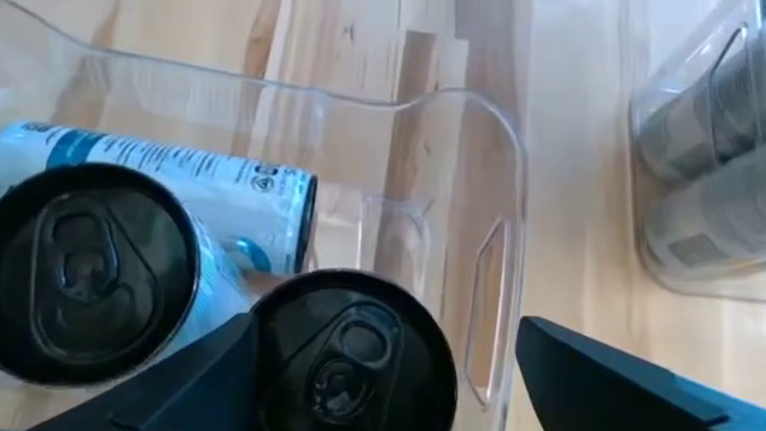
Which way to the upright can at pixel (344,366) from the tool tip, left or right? Left
